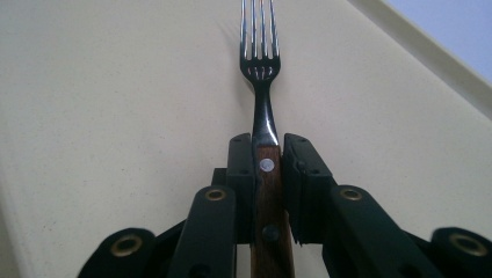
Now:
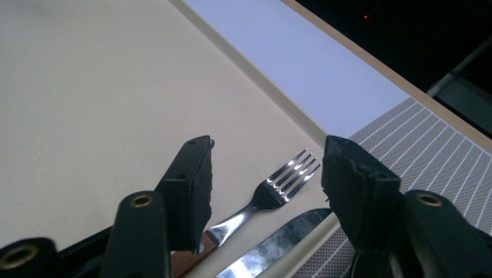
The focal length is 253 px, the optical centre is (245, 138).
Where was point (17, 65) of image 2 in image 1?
[79, 36]
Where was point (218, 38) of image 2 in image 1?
out of view
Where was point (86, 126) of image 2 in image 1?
[169, 117]
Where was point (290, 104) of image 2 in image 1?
[445, 59]
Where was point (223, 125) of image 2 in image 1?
[346, 101]
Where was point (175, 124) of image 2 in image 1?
[281, 104]
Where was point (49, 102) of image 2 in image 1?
[121, 85]
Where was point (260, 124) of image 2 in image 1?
[399, 95]
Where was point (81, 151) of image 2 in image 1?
[169, 154]
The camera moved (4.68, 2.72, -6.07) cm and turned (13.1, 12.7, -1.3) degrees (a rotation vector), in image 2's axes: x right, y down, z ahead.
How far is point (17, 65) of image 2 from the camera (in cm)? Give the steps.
Match in image 1: (79, 36)
Lens distortion: small
Without the rotation = (79, 36) rotated by (-13.1, -12.7, 1.3) degrees = (3, 81)
Disparity in y = 81 − 65 = 16 px
Pixels from centre = 81 − 138 = -57 px
Depth = (focal length × move down − pixels from centre × move ahead) ÷ disparity = (253 × 2.72 − (-57) × (-6.07)) ÷ 16 = (688.16 − 345.99) ÷ 16 = 342.17 ÷ 16 = 21.4 cm
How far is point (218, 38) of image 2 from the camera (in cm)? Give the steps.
Match in image 1: out of view, so can't triangulate
Depth ≈ 30.9 cm
